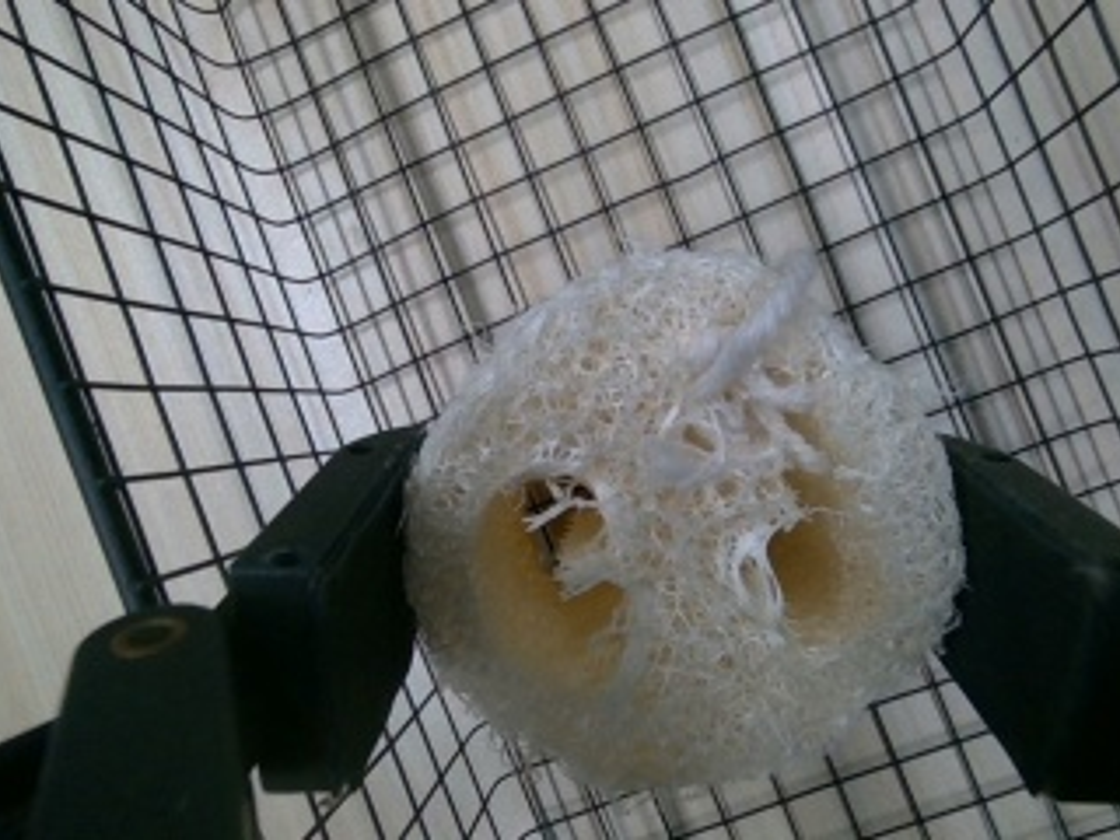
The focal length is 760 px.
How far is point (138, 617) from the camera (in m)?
0.065
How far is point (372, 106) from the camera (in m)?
0.169
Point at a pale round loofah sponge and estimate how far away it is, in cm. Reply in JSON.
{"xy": [687, 544], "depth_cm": 7.1}
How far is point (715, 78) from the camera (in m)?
0.160
